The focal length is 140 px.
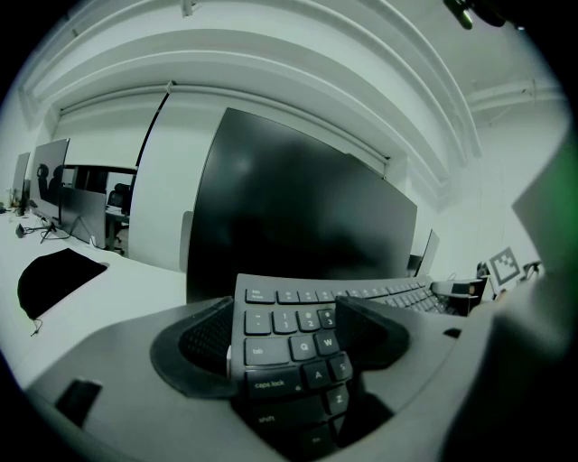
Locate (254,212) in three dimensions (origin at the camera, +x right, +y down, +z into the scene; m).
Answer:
(-0.047, -0.025, 0.183)

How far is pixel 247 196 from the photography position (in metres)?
0.178

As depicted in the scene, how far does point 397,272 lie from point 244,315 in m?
0.468

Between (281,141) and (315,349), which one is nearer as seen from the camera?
(315,349)

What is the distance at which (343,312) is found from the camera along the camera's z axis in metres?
0.074

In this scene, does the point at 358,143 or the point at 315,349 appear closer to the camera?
the point at 315,349

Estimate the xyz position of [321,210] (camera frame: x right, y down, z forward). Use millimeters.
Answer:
(56, -33, 222)

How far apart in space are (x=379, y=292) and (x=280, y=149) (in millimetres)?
224

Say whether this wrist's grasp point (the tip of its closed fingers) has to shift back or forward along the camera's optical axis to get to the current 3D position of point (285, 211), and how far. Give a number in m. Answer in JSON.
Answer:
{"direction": "forward", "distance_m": 0.089}

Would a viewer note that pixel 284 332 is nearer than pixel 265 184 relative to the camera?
Yes

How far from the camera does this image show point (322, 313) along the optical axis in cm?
9.1

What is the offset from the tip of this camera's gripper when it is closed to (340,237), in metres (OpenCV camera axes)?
(0.087, -0.040, 0.132)

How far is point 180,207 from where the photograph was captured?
2.112 ft

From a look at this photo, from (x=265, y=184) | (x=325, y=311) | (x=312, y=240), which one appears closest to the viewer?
(x=325, y=311)

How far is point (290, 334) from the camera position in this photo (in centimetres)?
7.5

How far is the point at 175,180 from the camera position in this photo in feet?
2.017

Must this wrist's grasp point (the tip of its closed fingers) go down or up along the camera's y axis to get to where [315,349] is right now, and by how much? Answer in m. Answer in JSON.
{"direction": "down", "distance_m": 0.020}

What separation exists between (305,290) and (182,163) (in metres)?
0.901

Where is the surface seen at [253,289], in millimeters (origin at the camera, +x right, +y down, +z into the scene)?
(-26, 44, 96)

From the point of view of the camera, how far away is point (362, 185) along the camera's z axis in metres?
0.251

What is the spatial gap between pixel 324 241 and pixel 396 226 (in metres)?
0.252

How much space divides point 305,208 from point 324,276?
128 mm

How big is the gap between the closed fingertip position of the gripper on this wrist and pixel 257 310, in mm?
38

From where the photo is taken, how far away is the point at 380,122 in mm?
716

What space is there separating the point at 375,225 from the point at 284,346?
0.986 ft

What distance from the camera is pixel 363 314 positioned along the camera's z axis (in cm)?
5.6

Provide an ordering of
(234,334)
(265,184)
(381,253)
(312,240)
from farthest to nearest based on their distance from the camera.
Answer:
(381,253)
(312,240)
(265,184)
(234,334)
